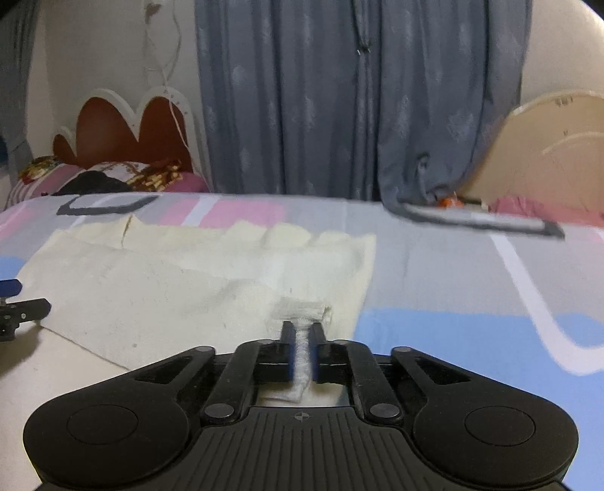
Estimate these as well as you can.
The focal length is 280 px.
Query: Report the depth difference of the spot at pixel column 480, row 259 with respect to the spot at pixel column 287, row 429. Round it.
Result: 0.17 meters
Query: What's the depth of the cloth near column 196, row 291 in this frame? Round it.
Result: 0.21 meters
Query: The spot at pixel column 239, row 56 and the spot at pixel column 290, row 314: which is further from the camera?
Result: the spot at pixel column 239, row 56
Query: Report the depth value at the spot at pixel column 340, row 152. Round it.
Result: 1.11 meters
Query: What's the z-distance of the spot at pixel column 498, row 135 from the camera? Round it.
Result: 0.85 meters
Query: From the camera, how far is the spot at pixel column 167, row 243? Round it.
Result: 0.27 meters
